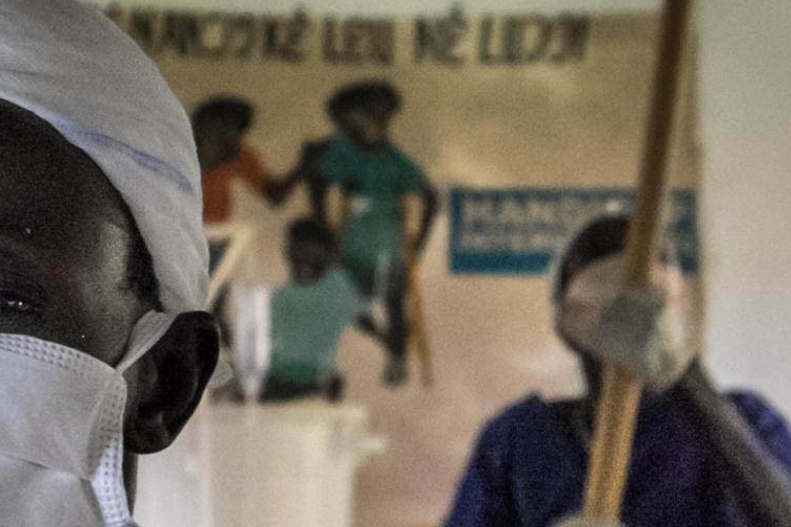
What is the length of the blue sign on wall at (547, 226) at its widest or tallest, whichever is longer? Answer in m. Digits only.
0.35
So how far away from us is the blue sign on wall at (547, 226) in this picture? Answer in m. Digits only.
3.40
